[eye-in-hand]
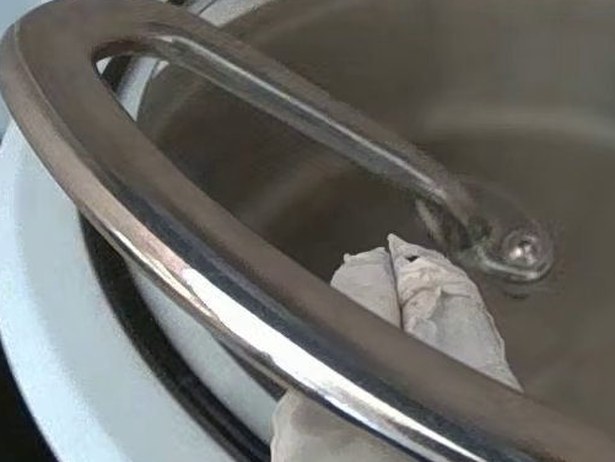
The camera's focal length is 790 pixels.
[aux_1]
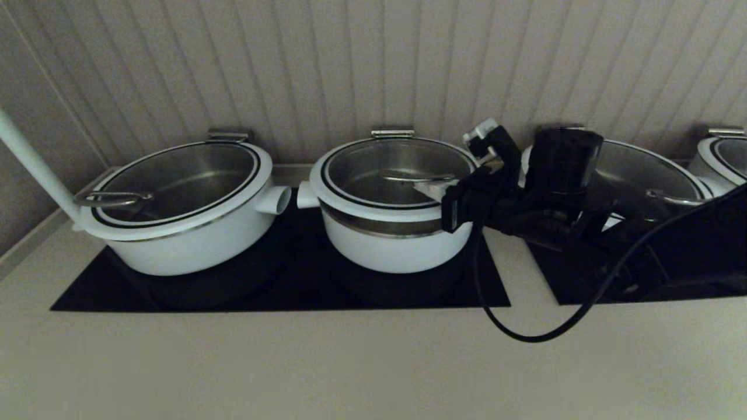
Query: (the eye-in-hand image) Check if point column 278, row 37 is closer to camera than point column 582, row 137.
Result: Yes.
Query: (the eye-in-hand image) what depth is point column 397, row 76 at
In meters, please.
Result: 0.356
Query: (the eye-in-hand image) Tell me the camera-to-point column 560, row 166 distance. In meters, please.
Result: 0.370
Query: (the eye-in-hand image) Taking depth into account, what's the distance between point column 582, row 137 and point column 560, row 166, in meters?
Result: 0.018
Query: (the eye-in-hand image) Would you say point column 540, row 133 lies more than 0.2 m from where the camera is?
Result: Yes.
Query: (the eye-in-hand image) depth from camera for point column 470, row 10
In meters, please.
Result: 0.360
